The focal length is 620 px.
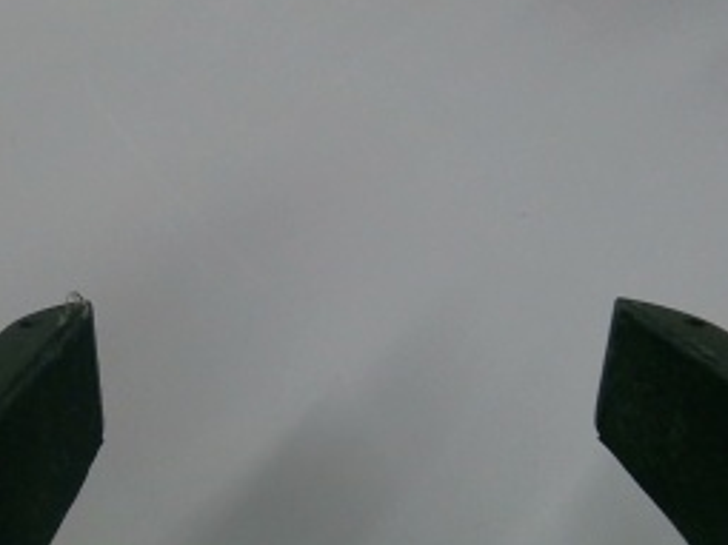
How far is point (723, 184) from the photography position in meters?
0.201

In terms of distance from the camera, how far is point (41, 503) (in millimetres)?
73

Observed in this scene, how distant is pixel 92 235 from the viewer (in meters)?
0.183

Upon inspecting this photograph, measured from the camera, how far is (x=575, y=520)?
0.140m

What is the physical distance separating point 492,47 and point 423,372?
0.139m

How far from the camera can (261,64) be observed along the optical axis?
23.4cm

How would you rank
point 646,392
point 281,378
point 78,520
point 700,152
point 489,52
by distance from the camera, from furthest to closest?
point 489,52 → point 700,152 → point 281,378 → point 78,520 → point 646,392

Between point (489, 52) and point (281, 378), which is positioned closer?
point (281, 378)

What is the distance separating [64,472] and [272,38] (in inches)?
7.98

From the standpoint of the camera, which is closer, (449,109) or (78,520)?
(78,520)

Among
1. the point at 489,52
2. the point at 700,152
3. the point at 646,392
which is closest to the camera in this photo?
the point at 646,392

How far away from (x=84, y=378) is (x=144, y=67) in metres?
0.179

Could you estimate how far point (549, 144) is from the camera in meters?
0.210

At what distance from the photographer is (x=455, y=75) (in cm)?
23.1

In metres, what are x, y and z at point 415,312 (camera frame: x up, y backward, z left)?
(-0.011, -0.171, -0.013)

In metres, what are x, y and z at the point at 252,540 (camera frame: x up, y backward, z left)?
(-0.060, -0.133, 0.025)

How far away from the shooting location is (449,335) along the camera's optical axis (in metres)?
0.167

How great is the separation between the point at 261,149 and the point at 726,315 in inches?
5.60

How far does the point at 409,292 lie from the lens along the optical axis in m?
0.175

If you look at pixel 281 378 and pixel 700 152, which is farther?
pixel 700 152

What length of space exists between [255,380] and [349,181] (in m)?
0.075

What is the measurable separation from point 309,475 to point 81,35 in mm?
205

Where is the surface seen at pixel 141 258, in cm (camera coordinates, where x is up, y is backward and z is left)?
(0.4, -17.8, 6.7)
